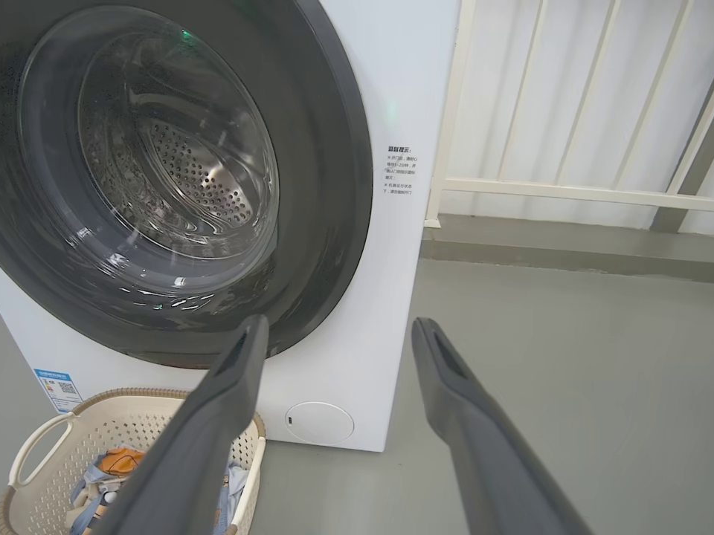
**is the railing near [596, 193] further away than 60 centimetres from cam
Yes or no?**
yes

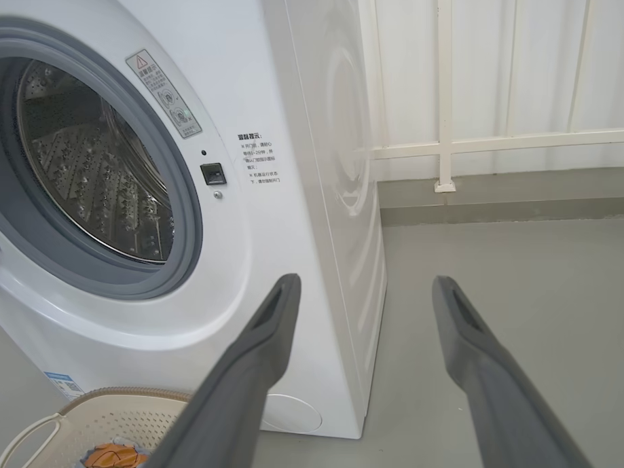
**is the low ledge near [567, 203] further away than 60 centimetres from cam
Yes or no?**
yes

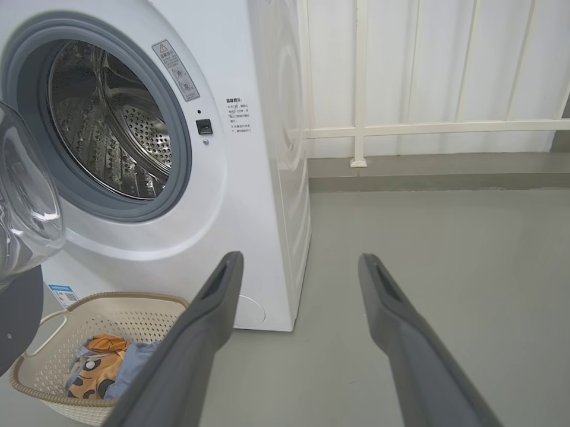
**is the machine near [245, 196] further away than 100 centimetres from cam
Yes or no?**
no

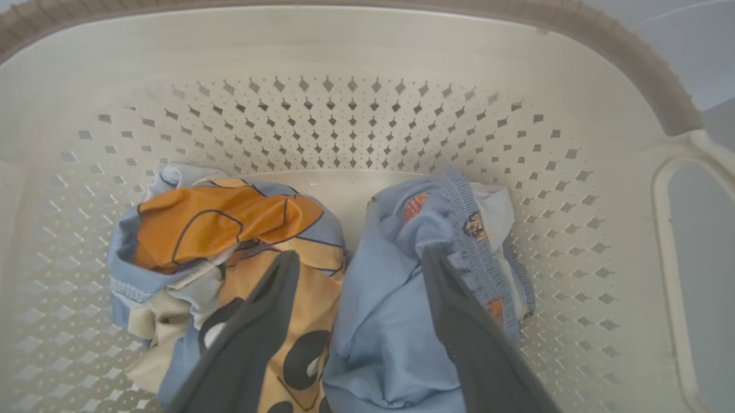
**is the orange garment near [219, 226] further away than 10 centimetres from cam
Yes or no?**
yes

